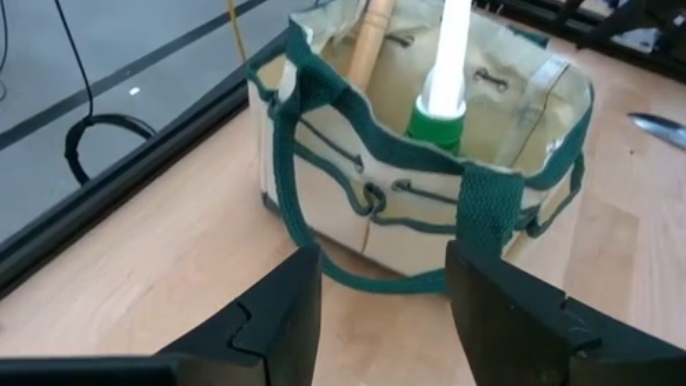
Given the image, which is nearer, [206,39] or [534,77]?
[534,77]

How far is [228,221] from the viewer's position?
1.070ft

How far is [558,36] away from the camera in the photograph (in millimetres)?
586

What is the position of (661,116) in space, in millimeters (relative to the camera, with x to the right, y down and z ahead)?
(355, -86, 493)

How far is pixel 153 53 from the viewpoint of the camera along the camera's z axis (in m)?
1.84

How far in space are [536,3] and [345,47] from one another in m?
0.45

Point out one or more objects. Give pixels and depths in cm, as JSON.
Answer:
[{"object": "green spray bottle", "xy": [447, 58], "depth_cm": 21.9}, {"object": "wooden handle", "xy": [369, 28], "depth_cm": 29.9}]

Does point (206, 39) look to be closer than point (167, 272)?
No

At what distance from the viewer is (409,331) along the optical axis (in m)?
0.29

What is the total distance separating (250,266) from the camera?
30.4cm

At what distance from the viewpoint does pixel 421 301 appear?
0.30 m

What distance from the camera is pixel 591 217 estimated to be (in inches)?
14.88

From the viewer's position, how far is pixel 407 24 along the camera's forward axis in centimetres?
30.9

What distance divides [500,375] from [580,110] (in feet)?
0.64

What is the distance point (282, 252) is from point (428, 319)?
108mm

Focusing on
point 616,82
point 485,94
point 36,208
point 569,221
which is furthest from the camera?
point 36,208

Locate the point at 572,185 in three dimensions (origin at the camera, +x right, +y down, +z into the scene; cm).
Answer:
(12.4, -0.4, 24.3)

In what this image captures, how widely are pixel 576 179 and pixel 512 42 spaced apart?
9.6 cm
